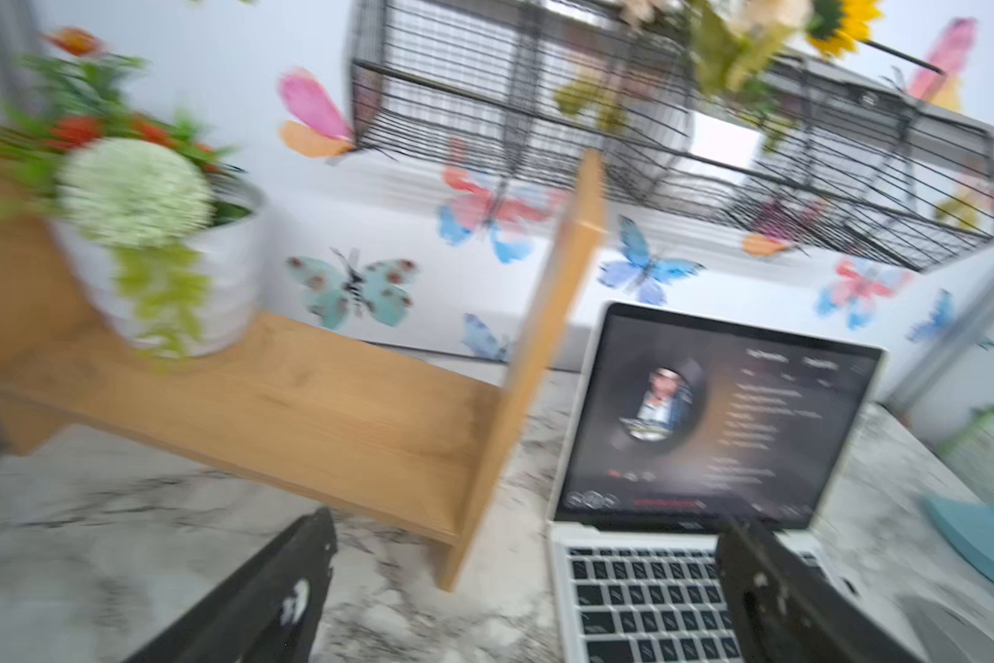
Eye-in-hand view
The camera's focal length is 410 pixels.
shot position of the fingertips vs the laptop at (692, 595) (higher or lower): Higher.
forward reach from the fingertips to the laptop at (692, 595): 15 centimeters.
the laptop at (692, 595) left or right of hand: Right.
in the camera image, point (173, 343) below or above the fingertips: Above.
